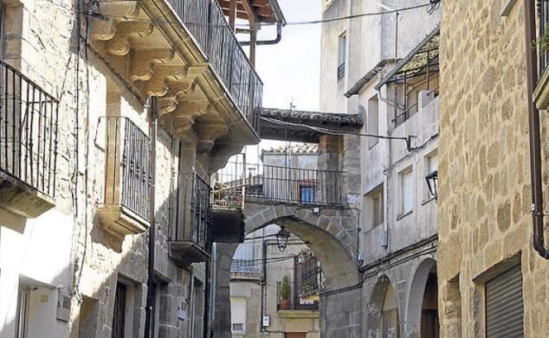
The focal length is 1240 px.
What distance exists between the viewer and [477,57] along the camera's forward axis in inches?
438

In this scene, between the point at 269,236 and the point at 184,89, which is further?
the point at 269,236

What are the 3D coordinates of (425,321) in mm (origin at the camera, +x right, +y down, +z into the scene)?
(3535, 3565, 28877)

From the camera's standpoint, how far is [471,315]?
11032 millimetres

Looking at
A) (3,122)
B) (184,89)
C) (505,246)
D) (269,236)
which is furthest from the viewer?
(269,236)

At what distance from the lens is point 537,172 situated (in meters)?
8.66

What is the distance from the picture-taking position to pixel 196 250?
19.0 m

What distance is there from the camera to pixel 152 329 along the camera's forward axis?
18.2 m

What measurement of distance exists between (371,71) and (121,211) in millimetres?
16659

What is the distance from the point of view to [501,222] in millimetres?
10016

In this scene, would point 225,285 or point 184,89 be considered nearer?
point 184,89

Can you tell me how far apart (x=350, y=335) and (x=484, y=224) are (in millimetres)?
21275

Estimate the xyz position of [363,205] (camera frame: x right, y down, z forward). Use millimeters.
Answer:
(2275, 932, 31709)

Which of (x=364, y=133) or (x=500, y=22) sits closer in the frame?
(x=500, y=22)

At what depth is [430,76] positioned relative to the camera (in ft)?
91.4

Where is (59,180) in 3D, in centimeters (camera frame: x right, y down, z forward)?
(-231, 12, 1334)

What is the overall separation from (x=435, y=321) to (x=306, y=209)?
4799 millimetres

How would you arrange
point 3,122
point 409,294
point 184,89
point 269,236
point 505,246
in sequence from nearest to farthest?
point 505,246
point 3,122
point 184,89
point 409,294
point 269,236

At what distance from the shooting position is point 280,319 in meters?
47.0

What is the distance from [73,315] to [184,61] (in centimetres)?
408

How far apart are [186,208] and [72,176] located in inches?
222

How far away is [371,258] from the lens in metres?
30.7

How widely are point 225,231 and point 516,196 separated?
41.8 ft
